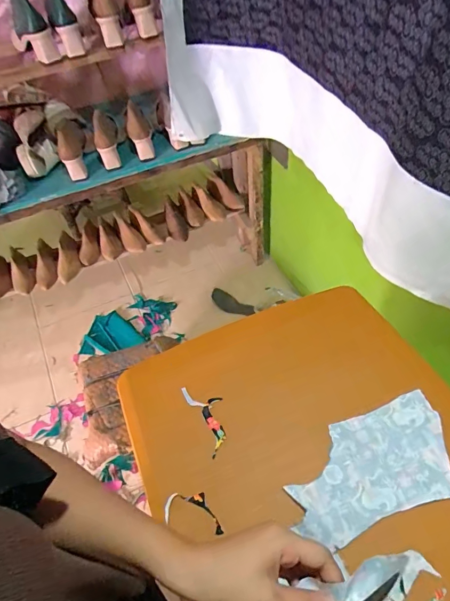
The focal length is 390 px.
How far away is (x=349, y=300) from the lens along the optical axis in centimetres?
72.0

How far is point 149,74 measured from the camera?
1400 millimetres

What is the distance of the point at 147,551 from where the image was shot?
0.276 meters

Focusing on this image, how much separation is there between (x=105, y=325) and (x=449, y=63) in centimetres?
133.0

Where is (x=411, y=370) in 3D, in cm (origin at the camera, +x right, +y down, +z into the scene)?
(35.4, 13.7, 69.5)

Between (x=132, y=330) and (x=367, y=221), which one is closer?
(x=367, y=221)

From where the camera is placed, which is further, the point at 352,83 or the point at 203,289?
the point at 203,289

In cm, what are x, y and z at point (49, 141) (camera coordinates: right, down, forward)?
(-46.6, -41.5, 114.5)

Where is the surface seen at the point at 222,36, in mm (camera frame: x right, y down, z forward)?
(0, -671, 1100)

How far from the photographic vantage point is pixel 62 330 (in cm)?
162.5

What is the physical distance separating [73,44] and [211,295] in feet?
2.817

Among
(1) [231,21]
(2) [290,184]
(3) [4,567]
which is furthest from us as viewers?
(2) [290,184]

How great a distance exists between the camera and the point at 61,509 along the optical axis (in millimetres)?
306

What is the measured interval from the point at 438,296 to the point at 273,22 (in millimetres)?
828

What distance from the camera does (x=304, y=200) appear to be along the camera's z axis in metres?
1.382

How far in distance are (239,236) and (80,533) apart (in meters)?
1.544

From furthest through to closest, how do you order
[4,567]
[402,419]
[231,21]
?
[231,21]
[402,419]
[4,567]

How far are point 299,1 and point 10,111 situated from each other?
772mm

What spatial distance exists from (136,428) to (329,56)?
0.865m

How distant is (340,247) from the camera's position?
4.852 feet

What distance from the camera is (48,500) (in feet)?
1.009

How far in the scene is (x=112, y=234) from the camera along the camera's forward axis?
153.5 centimetres

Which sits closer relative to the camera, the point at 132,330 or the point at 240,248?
the point at 132,330
